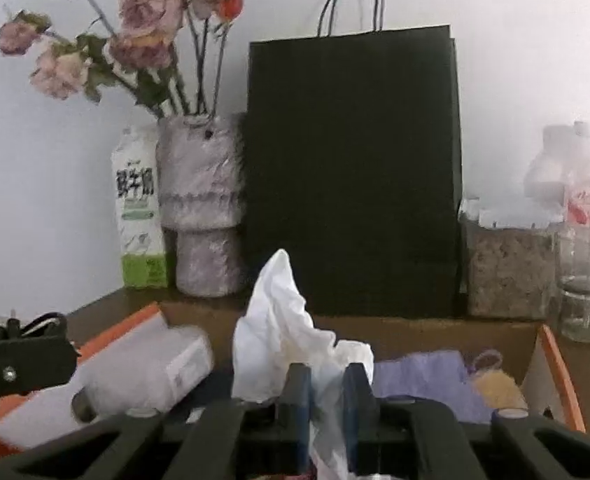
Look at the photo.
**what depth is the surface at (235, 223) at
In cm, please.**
Roughly 67.7 centimetres

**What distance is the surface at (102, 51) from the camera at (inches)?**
Roughly 26.9 inches

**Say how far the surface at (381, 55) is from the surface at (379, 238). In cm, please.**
Roughly 20.9 centimetres

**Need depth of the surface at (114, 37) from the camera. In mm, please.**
Roughly 678 millimetres

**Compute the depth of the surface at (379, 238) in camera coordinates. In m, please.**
Roughly 0.588 metres

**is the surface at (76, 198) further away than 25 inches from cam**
Yes

